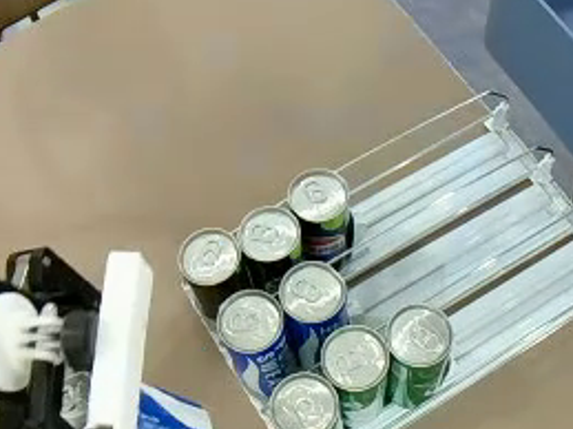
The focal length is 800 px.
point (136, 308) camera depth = 31 centimeters
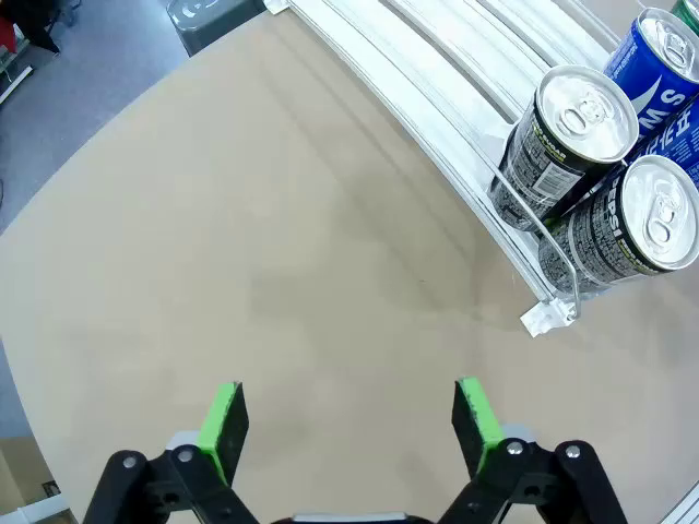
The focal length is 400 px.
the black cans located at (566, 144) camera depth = 14 centimeters
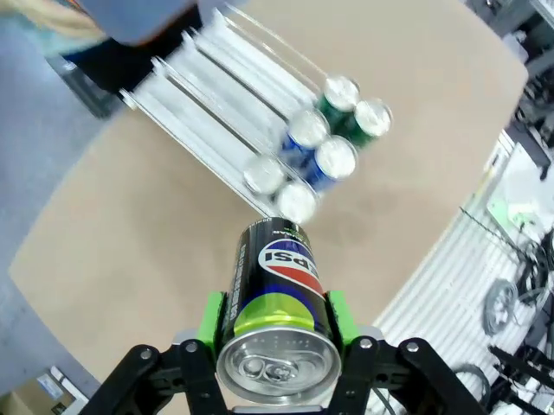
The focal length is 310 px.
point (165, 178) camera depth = 50 centimeters
